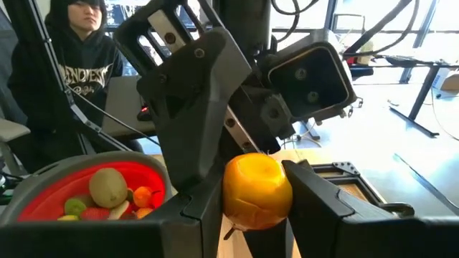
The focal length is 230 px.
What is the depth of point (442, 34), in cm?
354.3
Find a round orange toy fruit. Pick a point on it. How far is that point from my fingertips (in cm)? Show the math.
Where the fingertips would meet: pixel (256, 169), depth ≈ 10.9 cm
Round orange toy fruit: pixel (257, 186), depth ≈ 8.3 cm
Forward = object depth - fingertip depth = 8.3 - 10.9 = -2.6 cm
Right of the fingertips ≈ -0.2 cm
Down from the fingertips ≈ 0.2 cm
Total distance = √(forward² + right² + down²) = √((-2.6)² + (-0.2)² + 0.2²) = 2.6 cm
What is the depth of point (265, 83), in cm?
17.1
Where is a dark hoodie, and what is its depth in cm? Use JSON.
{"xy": [88, 57], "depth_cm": 119.5}
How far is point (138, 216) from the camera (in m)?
0.331
